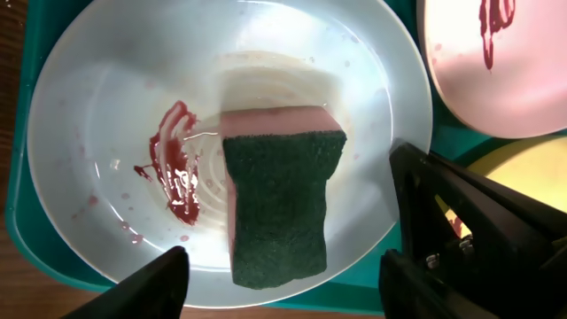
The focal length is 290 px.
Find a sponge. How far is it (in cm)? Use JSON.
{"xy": [284, 141], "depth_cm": 12.2}
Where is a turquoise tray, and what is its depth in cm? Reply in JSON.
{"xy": [349, 295], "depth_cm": 23.0}
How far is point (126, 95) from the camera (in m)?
0.12
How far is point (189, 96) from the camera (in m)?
0.13
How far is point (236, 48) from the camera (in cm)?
12.8
